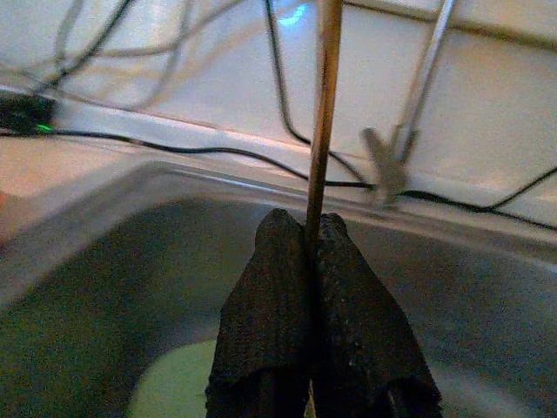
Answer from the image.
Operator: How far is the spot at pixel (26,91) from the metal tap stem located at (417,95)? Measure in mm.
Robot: 435
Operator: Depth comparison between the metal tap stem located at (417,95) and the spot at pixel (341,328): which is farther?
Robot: metal tap stem located at (417,95)
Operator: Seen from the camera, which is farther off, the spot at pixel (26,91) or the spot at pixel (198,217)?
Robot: spot at pixel (26,91)
